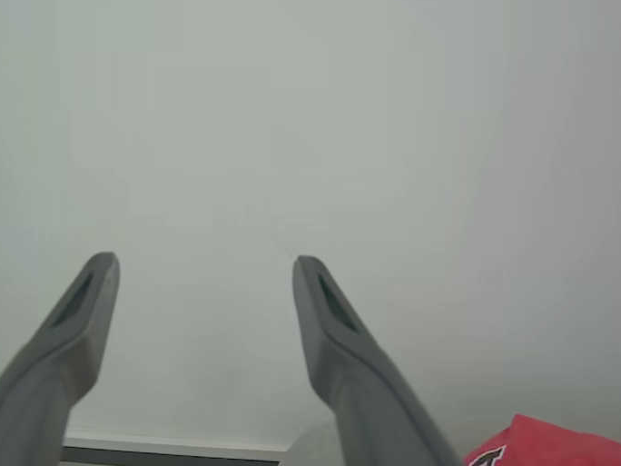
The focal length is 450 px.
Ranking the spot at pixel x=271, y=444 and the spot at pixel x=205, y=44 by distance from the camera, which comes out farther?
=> the spot at pixel x=271, y=444
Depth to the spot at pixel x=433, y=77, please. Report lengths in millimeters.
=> approximately 582 millimeters
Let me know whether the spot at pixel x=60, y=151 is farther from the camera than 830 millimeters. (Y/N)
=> N
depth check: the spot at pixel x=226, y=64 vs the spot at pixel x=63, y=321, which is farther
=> the spot at pixel x=226, y=64
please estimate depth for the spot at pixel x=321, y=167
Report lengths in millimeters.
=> approximately 605 millimeters
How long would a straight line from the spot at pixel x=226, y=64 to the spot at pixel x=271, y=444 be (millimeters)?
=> approximately 614 millimeters
